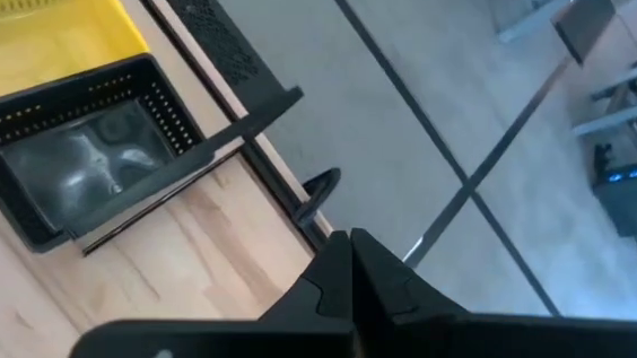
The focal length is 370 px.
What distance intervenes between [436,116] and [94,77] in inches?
77.31

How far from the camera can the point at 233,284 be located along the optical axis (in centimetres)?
41.4

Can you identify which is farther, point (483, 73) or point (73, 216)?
point (483, 73)

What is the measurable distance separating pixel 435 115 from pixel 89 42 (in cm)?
191.8

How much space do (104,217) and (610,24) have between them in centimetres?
505.8

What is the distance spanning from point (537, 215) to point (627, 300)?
3.464 feet

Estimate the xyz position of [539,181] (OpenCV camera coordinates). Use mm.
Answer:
(1443, 15, 2401)

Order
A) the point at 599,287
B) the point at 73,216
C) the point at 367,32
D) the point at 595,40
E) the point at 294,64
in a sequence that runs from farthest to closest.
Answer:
1. the point at 595,40
2. the point at 599,287
3. the point at 367,32
4. the point at 294,64
5. the point at 73,216

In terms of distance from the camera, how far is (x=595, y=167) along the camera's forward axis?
9.373ft

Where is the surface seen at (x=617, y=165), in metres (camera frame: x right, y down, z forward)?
(2.274, -0.103, 2.798)

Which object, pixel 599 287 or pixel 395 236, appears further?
pixel 599 287

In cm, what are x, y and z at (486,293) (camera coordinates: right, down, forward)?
(85.5, 58.3, 186.3)

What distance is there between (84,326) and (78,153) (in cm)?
16.4

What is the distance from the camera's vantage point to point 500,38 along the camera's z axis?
8.687 feet

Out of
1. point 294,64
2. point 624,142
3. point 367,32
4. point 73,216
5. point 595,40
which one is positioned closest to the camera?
point 73,216

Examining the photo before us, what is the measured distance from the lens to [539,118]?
2634 millimetres

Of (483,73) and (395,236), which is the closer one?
(395,236)

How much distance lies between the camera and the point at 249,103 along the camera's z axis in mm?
801

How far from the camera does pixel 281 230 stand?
461 mm

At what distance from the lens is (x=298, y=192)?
47.4 cm

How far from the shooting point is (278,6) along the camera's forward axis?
1677 millimetres

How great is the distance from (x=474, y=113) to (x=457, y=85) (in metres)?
0.202

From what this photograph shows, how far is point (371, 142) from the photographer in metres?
1.745
